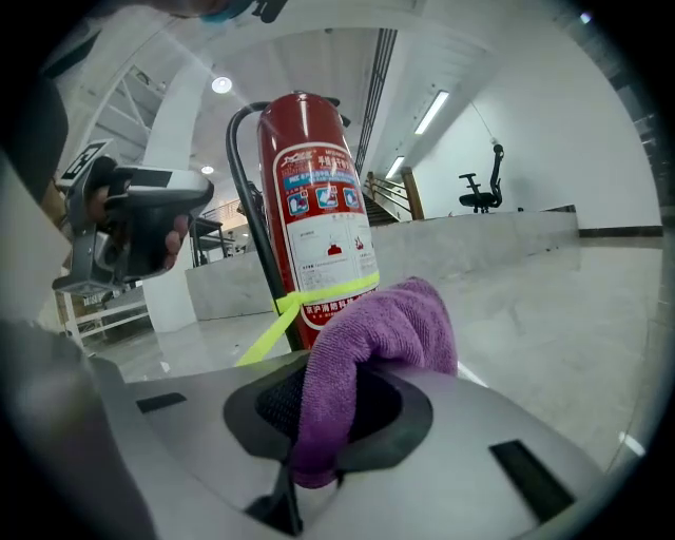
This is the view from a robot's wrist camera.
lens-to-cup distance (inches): not in view
